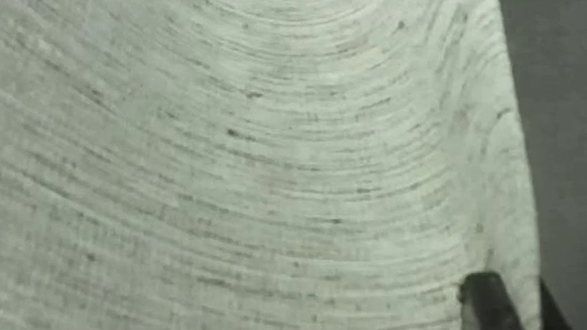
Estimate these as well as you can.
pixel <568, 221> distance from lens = 93.5 inches
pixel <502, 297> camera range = 5.8 inches
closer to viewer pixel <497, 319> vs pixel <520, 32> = pixel <497, 319>
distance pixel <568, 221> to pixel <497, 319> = 93.9 inches
